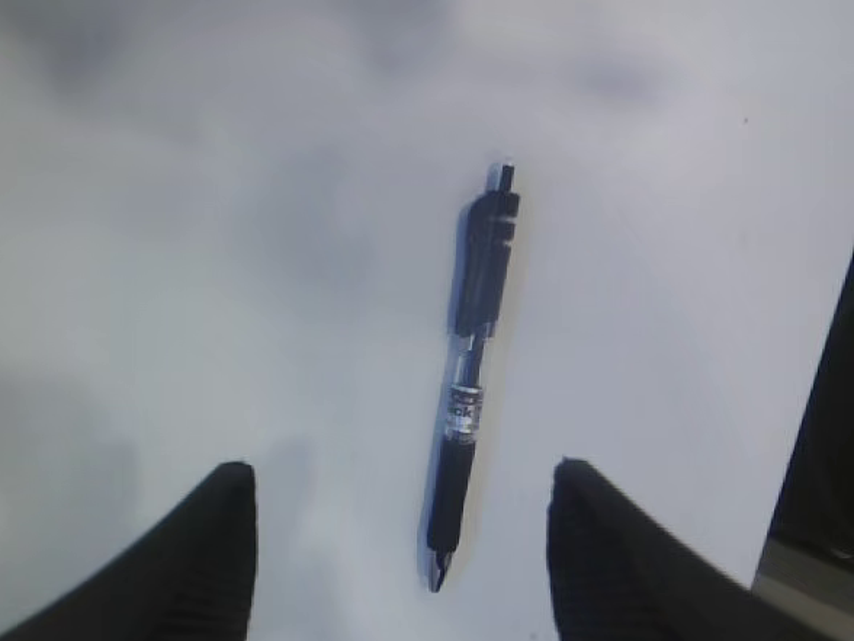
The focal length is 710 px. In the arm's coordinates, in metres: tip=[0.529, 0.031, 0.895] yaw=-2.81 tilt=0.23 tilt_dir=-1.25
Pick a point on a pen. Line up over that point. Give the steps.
Pen: pixel (491, 218)
Going straight down, the gripper lands at: (396, 371)
Gap right in the image ≈ 0.029 m
Gap up in the image ≈ 0.051 m
Image right, in the arm's axes = (cos(yaw), sin(yaw)) = (cos(-2.81), sin(-2.81)) = (-0.946, -0.326)
Image up, in the arm's axes = (-sin(yaw), cos(yaw)) = (0.326, -0.946)
Move = gap right × image right + gap up × image up = 0.029 × (-0.946, -0.326) + 0.051 × (0.326, -0.946) = (-0.011, -0.058) m
Goal = tip + move = (0.529, 0.031) + (-0.011, -0.058) = (0.518, -0.027) m
Length of the move = √((-0.011)² + (-0.058)²) = 0.059 m
Lined up already (within 0.02 m)? 0.059 ≥ 0.02, so no
